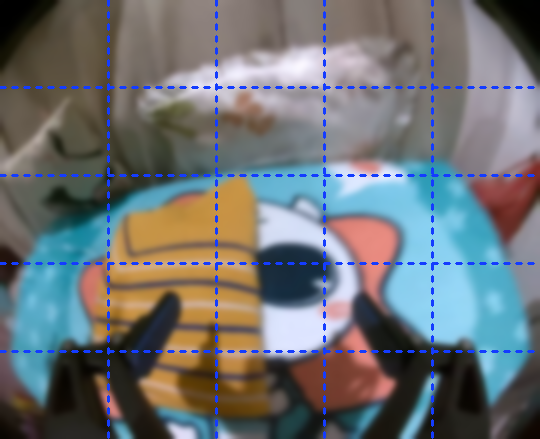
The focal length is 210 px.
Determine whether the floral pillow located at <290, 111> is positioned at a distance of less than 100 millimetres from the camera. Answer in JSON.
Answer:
{"value": false}
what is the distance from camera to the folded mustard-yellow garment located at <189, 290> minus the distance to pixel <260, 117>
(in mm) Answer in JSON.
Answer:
{"value_mm": -104}
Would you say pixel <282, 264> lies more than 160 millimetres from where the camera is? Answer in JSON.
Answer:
{"value": true}
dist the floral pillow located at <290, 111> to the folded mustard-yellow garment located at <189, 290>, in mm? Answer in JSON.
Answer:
{"value_mm": 278}
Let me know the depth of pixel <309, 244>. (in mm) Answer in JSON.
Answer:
{"value_mm": 270}
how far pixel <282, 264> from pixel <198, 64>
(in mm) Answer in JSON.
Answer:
{"value_mm": 336}
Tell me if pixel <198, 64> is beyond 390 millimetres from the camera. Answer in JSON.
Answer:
{"value": false}
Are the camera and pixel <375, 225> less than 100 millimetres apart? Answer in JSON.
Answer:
{"value": false}
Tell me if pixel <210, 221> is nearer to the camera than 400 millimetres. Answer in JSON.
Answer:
{"value": true}
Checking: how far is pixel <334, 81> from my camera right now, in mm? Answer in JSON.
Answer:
{"value_mm": 246}
